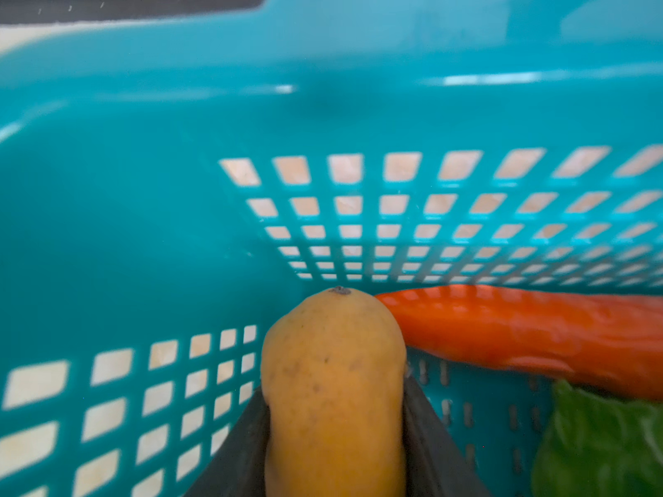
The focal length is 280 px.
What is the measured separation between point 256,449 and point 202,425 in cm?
3.9

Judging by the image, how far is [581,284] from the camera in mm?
117

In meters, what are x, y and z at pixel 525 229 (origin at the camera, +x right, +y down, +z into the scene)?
(0.055, -0.005, 0.079)

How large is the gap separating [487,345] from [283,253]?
0.082m

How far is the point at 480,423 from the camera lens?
12.1cm

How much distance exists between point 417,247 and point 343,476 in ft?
0.203

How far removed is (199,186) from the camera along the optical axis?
61mm

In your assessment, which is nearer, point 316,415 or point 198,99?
point 198,99

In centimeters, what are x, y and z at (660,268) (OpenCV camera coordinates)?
(11.7, 0.6, 9.8)

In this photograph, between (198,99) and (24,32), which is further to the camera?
(24,32)

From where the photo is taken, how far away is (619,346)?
0.305ft

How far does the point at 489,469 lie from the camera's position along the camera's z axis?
0.389 ft

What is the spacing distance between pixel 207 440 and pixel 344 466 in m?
0.059

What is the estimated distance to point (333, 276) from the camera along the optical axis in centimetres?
12.4

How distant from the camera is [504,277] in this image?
11.2cm

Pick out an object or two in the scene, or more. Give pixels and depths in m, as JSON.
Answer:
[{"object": "potato", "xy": [335, 386], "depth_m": 0.072}, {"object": "carrot", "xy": [555, 327], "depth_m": 0.099}]

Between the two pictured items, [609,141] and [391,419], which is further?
[391,419]

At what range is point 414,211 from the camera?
7.3 centimetres
